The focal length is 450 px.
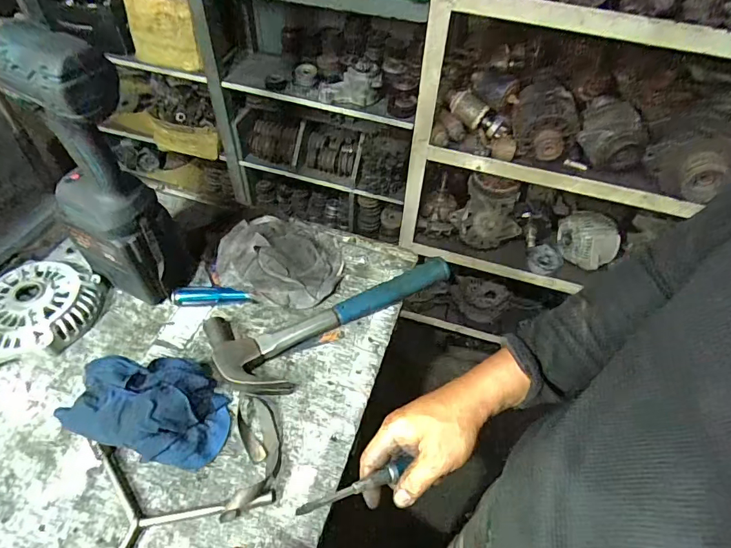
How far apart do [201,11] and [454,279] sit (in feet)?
3.507

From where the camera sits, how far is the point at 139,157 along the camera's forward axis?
65.43 inches

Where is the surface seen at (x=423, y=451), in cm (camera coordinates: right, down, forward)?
(5.3, 16.2, 40.7)

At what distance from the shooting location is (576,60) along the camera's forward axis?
102.1cm

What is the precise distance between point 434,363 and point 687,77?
3.412 ft

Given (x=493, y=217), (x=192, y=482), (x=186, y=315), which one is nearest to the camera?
(x=192, y=482)

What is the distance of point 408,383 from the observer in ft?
4.964

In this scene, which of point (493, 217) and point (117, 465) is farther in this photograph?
point (493, 217)

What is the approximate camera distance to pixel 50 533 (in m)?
0.431

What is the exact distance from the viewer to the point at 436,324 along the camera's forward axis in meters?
1.514

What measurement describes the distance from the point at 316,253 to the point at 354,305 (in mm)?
105

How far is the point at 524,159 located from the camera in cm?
98.8

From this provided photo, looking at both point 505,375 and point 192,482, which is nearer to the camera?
point 505,375

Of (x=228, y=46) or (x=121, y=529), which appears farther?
(x=228, y=46)

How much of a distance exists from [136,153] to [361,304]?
142.8 cm

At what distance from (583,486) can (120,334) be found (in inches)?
21.05

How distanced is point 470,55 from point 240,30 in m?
0.669

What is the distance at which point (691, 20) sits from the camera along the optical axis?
720mm

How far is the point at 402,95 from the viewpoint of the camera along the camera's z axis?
4.067 feet

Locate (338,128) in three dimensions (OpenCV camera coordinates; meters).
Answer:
(-0.088, -0.472, 1.453)

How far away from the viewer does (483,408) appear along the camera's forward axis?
415 millimetres

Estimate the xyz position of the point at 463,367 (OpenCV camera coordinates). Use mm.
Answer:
(337, 322, 1534)

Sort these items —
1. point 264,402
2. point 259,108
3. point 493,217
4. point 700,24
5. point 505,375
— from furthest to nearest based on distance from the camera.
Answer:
point 259,108 → point 493,217 → point 700,24 → point 264,402 → point 505,375
